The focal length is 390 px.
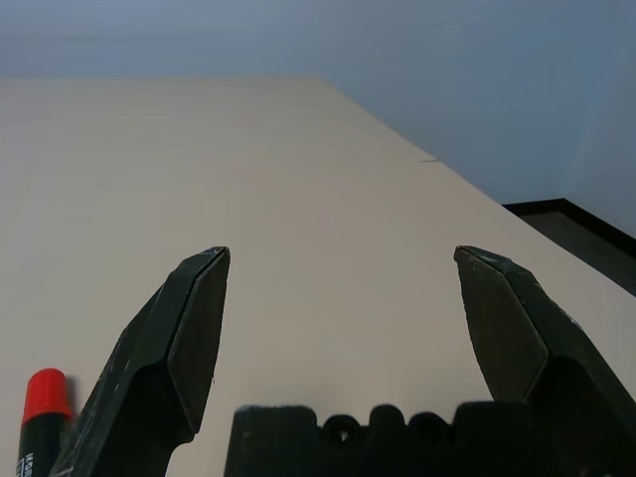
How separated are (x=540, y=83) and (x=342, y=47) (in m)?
0.646

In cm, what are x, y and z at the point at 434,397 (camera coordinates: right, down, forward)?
(6.2, 8.2, 19.8)

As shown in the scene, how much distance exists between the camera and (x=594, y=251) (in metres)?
1.452

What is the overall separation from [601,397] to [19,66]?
103.0 centimetres

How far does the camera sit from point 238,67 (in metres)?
0.888

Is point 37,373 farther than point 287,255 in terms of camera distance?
No

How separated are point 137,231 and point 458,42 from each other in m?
0.993

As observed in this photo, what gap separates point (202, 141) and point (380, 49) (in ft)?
2.072

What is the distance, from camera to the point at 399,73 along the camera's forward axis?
3.326ft

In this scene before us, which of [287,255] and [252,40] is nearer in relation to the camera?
[287,255]

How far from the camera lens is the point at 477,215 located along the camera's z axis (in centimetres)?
36.7

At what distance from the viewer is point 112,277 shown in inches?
10.84

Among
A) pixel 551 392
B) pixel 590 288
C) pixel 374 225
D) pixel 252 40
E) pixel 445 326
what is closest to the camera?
pixel 551 392

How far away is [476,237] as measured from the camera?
33.4 centimetres

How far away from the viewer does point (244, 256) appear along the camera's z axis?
0.301 m

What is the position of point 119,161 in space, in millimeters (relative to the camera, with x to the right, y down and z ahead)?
(-228, -90, 462)

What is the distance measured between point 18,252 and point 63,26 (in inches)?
26.79

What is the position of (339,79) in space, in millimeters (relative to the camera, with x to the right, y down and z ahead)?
(67, -393, 977)

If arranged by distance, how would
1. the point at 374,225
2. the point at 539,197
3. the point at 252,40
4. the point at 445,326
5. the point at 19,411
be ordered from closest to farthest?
the point at 19,411 < the point at 445,326 < the point at 374,225 < the point at 252,40 < the point at 539,197

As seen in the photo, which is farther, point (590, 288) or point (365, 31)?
point (365, 31)

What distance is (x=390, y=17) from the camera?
92.0cm

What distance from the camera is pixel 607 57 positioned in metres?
1.160

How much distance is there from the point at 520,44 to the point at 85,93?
3.544 ft
